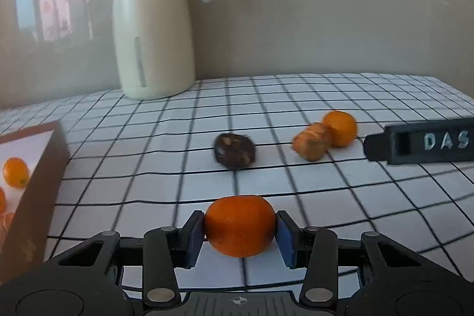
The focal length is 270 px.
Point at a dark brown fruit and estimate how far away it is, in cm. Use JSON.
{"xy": [235, 151], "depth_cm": 23.0}
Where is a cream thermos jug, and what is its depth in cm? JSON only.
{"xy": [152, 23], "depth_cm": 35.6}
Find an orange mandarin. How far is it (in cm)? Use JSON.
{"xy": [239, 225], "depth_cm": 12.7}
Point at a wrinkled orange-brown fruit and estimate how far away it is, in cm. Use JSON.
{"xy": [312, 141], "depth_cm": 23.1}
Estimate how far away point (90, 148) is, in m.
0.288
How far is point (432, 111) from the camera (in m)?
0.350
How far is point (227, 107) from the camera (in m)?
0.371
